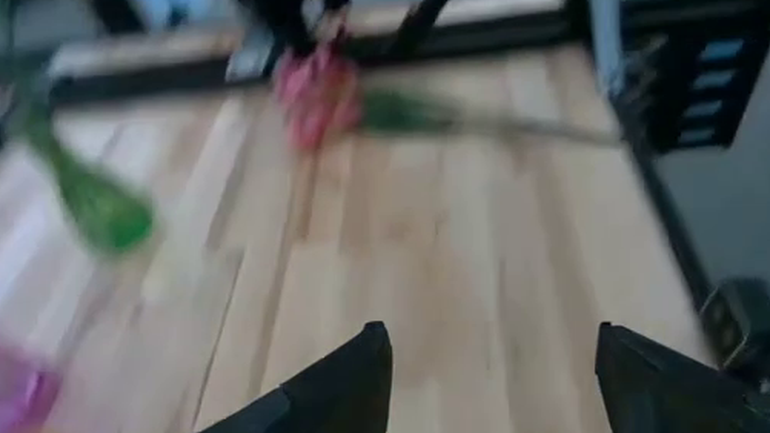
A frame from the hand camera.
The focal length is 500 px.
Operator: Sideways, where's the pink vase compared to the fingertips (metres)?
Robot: About 0.326m to the left, I think.
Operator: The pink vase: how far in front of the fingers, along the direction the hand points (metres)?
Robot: Approx. 0.200m.
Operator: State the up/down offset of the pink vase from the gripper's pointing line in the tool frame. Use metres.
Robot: Moving 0.150m down aligns it.
